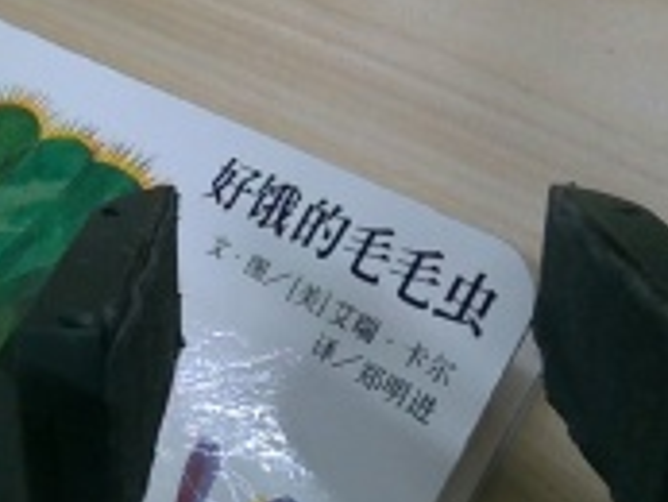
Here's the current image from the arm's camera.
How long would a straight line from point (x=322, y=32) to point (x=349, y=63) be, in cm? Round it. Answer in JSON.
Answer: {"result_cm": 1}
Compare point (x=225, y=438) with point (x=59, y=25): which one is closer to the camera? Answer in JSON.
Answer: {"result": "point (x=225, y=438)"}
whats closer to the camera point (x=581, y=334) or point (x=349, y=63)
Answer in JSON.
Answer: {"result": "point (x=581, y=334)"}
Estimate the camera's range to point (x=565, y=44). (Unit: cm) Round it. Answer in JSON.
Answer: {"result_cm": 16}
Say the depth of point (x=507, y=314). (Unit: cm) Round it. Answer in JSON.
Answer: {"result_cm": 14}
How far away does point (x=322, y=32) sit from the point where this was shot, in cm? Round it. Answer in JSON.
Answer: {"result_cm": 17}
